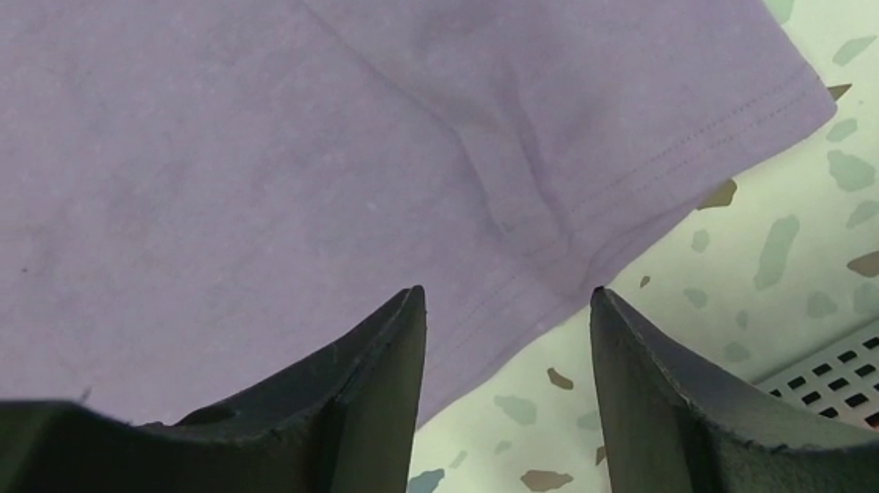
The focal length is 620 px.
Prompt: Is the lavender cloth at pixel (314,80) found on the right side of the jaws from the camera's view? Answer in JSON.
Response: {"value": false}

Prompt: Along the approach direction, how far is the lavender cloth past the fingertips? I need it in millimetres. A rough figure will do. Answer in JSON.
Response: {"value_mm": 82}

